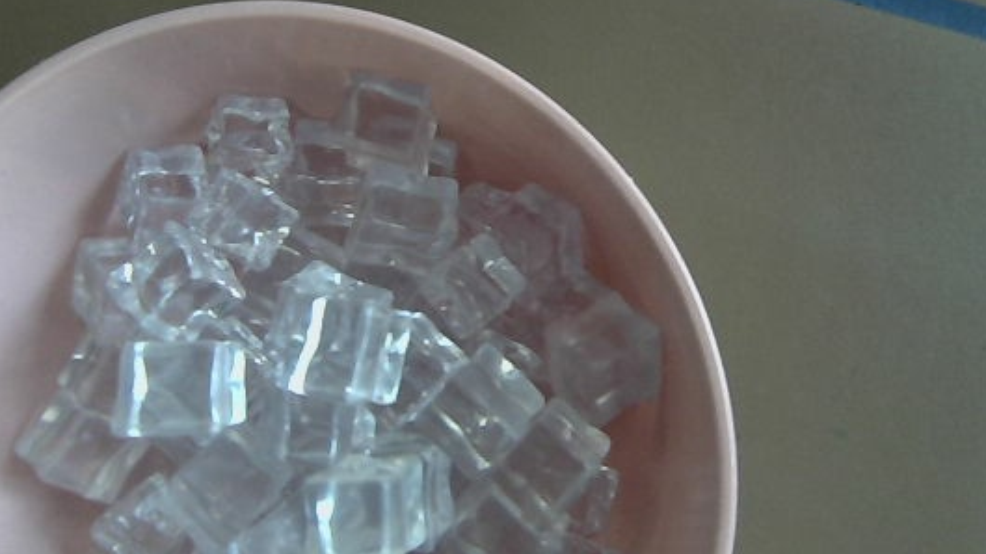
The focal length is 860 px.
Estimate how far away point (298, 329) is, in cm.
22.7
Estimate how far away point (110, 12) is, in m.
0.29
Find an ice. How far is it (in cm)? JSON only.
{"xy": [181, 389], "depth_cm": 21.2}
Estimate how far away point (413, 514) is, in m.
0.22
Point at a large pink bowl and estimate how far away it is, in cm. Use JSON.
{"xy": [43, 144], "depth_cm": 20.9}
